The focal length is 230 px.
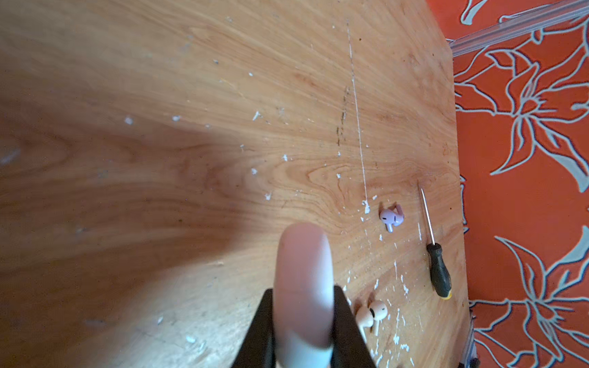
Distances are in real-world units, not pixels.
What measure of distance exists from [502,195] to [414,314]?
1.709 ft

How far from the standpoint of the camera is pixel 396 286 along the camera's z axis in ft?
0.933

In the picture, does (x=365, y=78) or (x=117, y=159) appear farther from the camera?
(x=365, y=78)

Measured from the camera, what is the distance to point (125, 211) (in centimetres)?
9.4

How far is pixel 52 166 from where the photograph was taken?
8.0cm

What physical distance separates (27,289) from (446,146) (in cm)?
62.7

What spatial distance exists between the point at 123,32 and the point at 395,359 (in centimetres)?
35.9

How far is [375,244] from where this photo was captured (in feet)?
0.816

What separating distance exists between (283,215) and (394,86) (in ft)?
0.820

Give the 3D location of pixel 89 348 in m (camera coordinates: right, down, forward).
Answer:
(-0.072, 0.054, 0.088)

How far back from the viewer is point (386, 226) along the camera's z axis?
10.56 inches

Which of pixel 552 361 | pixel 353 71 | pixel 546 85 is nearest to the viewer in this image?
pixel 353 71

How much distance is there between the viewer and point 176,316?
108 millimetres

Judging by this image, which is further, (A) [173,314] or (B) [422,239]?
(B) [422,239]

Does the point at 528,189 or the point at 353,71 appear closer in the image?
the point at 353,71

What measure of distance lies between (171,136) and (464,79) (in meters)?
0.843

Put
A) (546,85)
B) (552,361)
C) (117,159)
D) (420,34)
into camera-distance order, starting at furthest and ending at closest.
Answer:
(552,361) > (546,85) > (420,34) > (117,159)

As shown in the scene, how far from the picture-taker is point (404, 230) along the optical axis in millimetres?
309

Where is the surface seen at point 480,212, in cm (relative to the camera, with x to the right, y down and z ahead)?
(54.0, 7.5, 65.9)

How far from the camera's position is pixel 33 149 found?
7.6cm

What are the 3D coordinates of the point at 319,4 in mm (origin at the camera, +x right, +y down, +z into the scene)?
(22, -143, 186)

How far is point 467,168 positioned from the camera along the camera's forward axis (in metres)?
0.672
